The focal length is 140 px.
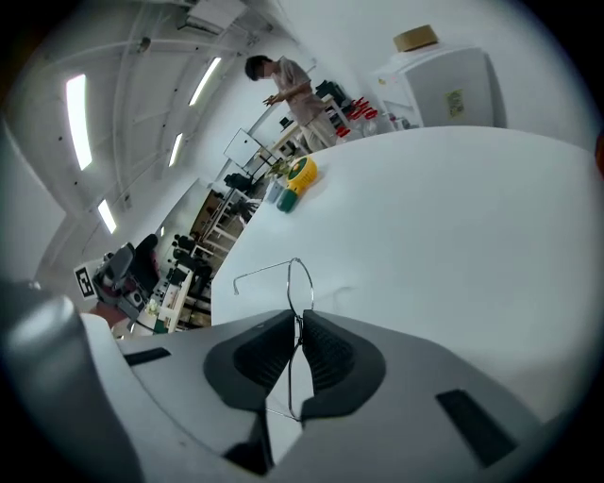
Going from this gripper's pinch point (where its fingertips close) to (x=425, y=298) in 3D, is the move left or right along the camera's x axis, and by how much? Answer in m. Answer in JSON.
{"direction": "right", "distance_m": 0.109}

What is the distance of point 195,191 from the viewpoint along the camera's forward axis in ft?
16.254

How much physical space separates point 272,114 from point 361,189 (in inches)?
191.62

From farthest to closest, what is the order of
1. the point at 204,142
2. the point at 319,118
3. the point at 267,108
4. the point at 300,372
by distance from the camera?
the point at 204,142 → the point at 267,108 → the point at 319,118 → the point at 300,372

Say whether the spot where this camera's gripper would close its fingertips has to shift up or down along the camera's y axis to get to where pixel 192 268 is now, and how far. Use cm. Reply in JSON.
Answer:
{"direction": "down", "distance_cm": 53.6}

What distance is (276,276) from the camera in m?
0.243

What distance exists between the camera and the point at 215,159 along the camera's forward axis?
434.9cm

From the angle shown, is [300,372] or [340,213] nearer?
[300,372]

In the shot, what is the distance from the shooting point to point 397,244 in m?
0.129

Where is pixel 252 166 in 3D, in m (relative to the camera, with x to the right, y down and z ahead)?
(-1.658, -2.563, 4.541)

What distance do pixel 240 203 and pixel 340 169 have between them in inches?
77.02

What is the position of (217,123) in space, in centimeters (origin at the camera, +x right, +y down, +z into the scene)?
(-259.7, -368.6, 338.7)

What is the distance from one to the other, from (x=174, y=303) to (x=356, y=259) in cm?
357.3

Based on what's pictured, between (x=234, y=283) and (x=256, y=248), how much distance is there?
11.3 cm

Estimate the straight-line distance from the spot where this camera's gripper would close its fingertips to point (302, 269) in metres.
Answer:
0.104

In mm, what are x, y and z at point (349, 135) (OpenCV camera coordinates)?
(460, -971, 1117)

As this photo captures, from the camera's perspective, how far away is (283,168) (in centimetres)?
34.3

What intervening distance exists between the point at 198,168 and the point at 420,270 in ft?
21.815

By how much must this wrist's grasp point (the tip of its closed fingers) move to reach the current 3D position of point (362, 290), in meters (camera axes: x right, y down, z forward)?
(0.070, -0.002, 0.027)

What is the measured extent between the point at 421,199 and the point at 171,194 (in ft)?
21.681

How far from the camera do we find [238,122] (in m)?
3.444

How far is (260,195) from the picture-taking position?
3.975m

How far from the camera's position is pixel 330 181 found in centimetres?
27.1

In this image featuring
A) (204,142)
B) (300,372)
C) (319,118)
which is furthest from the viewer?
(204,142)

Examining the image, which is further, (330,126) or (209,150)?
(209,150)

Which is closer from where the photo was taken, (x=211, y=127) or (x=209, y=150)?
(x=211, y=127)

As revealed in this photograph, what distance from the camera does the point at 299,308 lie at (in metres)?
0.178
